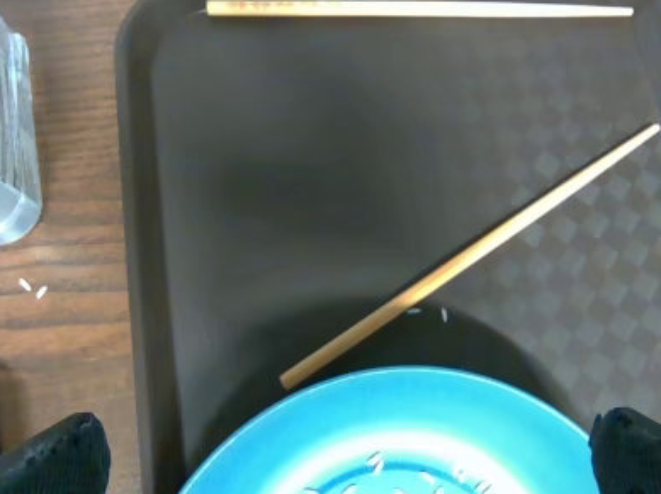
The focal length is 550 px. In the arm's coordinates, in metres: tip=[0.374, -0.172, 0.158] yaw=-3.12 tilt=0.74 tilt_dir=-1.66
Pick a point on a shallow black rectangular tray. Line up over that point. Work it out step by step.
Shallow black rectangular tray: at (338, 141)
Where the gripper would land: (313, 418)
Error right in the image ≈ 0.010 m
Error up in the image ≈ 0.136 m
Image right, in the arm's axes = (cos(yaw), sin(yaw)) = (cos(-3.12), sin(-3.12)) = (-1.000, -0.022)
Image up, in the arm's axes = (-sin(yaw), cos(yaw)) = (0.022, -1.000)
Move = error right × image right + error up × image up = 0.010 × (-1.000, -0.022) + 0.136 × (0.022, -1.000) = (-0.007, -0.136) m
Target = tip + move = (0.374, -0.172) + (-0.007, -0.136) = (0.367, -0.308) m
Distance to move = √((-0.007)² + (-0.136)²) = 0.136 m
Lined up before the move (within 0.02 m)? 0.136 ≥ 0.02, so no
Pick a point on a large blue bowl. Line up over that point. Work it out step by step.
Large blue bowl: at (403, 455)
Where the gripper would land: (313, 418)
Error right in the image ≈ 0.041 m
Error up in the image ≈ -0.016 m
Image right, in the arm's axes = (cos(yaw), sin(yaw)) = (cos(-3.12), sin(-3.12)) = (-1.000, -0.022)
Image up, in the arm's axes = (-sin(yaw), cos(yaw)) = (0.022, -1.000)
Move = error right × image right + error up × image up = 0.041 × (-1.000, -0.022) + (-0.016) × (0.022, -1.000) = (-0.041, 0.015) m
Target = tip + move = (0.374, -0.172) + (-0.041, 0.015) = (0.333, -0.157) m
Distance to move = √((-0.041)² + 0.015²) = 0.044 m
Lined up before the move (within 0.02 m)? 0.044 ≥ 0.02, so no
